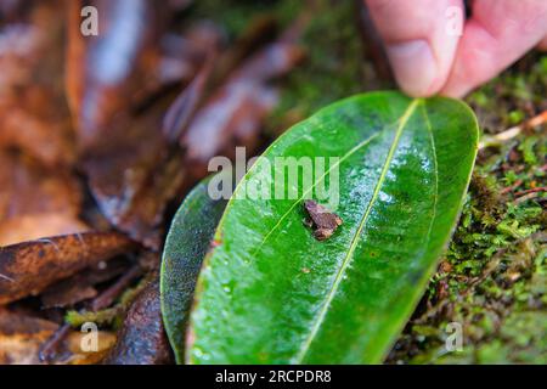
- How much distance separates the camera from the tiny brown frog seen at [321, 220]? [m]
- The tiny brown frog seen at [321, 220] has a depth from the camera of 0.206 m.
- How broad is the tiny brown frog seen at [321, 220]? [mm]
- Side to side, the width of the tiny brown frog seen at [321, 220] is about 7 mm.
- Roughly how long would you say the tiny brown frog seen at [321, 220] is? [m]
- The maximum extent of the tiny brown frog seen at [321, 220] is roughly 0.011 m.
